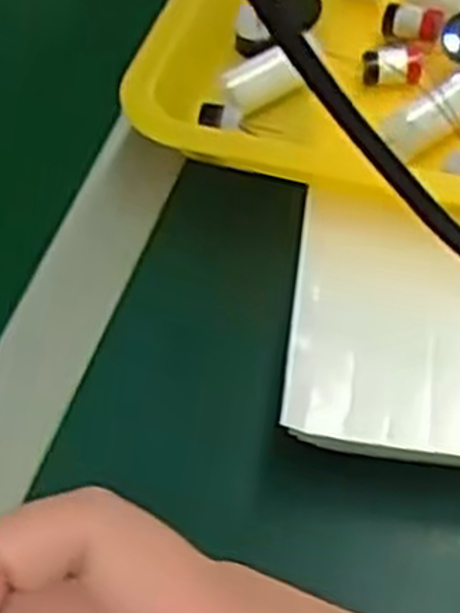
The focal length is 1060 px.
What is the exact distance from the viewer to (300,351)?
403 mm

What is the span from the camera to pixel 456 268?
432 millimetres

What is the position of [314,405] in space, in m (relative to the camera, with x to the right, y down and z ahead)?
(0.031, 0.036, 0.386)

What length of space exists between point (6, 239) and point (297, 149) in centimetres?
32.6

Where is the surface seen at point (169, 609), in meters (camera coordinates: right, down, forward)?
(-0.013, 0.063, 0.215)

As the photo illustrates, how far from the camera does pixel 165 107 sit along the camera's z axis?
0.46m

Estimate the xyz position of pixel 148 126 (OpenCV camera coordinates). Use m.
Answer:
(-0.034, -0.074, 0.458)

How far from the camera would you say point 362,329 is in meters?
0.42

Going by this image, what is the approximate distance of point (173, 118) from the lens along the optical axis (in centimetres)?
45.9

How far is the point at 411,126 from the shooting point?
0.47m

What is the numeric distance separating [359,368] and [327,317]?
0.089ft

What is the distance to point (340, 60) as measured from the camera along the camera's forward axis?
20.38 inches

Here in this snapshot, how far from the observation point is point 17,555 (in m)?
0.22

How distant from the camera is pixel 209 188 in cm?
50.8
